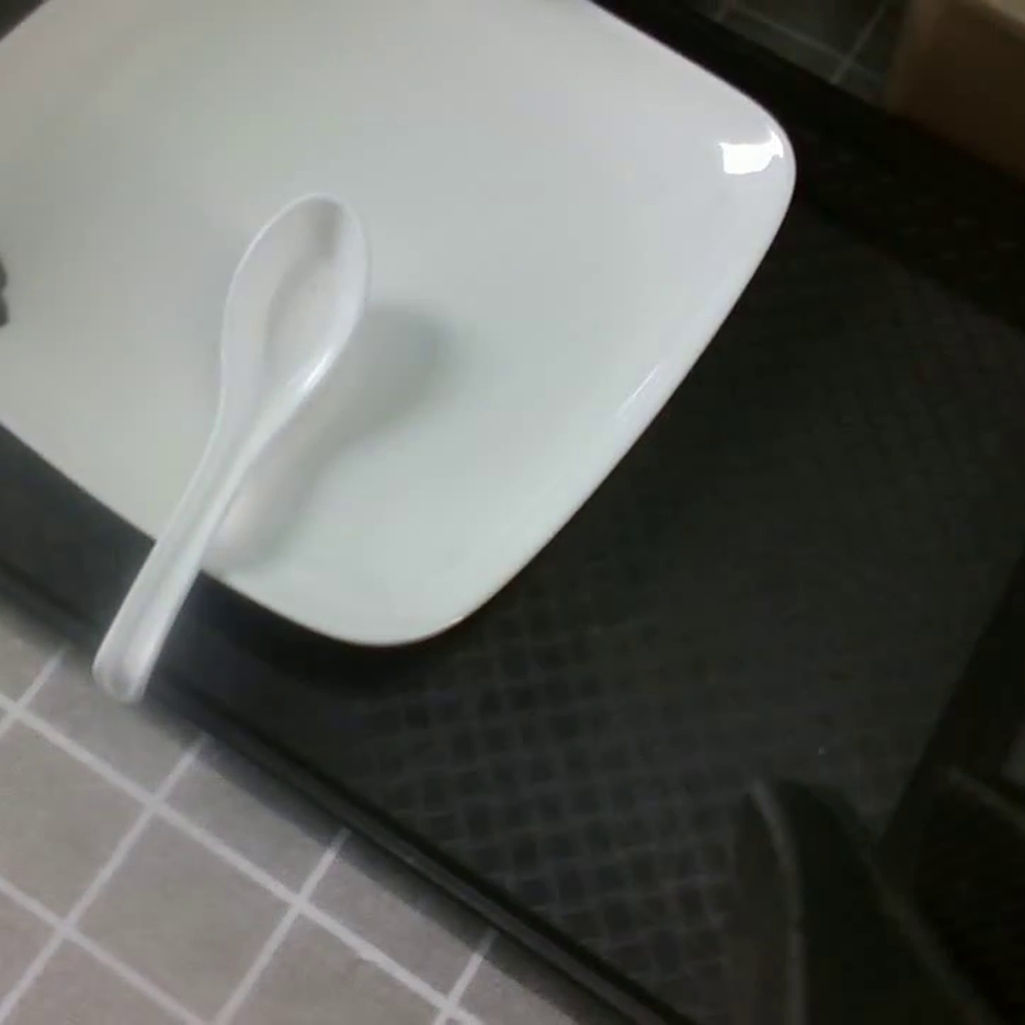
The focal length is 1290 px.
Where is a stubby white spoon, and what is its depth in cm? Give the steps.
Position in the image: (301, 275)
Edge pixels: (118, 698), (338, 201)
Span in pixels = √((338 − 118)² + (698 − 201)²) = 544 px
True span ≈ 16.1 cm
Depth = focal length × true span ÷ span in pixels = 1290 × 16.1 ÷ 544 = 38.2 cm
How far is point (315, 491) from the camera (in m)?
0.387
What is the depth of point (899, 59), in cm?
42.6
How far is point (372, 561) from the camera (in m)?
0.378
